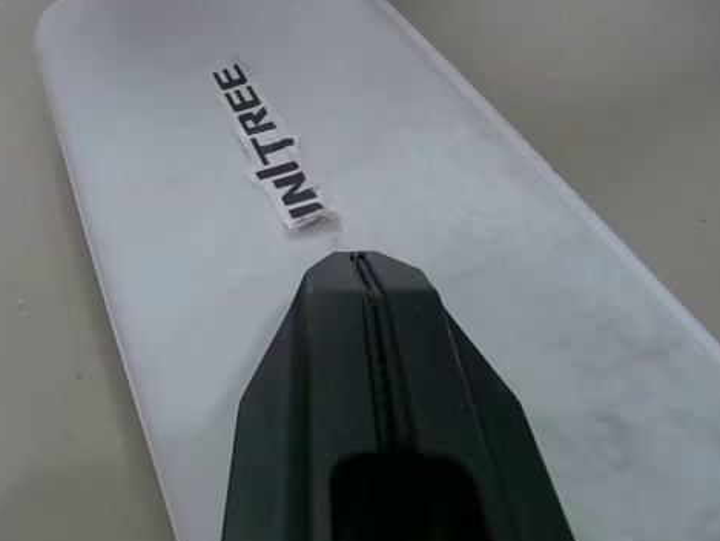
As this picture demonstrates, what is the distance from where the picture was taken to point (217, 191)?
0.384ft

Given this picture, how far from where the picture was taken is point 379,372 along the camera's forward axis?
0.066 m

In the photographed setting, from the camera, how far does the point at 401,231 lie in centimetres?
10.6

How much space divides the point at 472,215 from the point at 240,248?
4.2 centimetres

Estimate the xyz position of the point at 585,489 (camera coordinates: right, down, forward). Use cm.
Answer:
(2.9, 2.9, 8.3)

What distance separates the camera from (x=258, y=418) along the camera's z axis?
6.4cm

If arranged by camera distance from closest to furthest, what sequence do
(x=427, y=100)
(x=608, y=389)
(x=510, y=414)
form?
(x=510, y=414) → (x=608, y=389) → (x=427, y=100)

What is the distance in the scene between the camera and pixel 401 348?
69mm

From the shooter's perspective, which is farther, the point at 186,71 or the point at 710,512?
the point at 186,71

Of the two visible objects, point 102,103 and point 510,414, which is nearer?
point 510,414

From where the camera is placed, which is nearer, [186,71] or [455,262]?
[455,262]

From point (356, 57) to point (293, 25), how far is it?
0.062ft

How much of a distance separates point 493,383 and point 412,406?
0.039 ft

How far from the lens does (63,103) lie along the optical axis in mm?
136

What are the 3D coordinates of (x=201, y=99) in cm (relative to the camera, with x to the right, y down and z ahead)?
(-3.4, -3.7, 12.8)

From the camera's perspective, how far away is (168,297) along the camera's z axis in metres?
0.109

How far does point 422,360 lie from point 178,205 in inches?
2.71

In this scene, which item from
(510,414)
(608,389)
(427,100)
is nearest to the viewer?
(510,414)

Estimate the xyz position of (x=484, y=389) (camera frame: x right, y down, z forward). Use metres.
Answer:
(0.014, 0.013, 0.069)

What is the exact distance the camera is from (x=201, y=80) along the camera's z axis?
0.130 m

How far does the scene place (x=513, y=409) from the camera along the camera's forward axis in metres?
0.068

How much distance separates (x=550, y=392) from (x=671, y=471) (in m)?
0.017
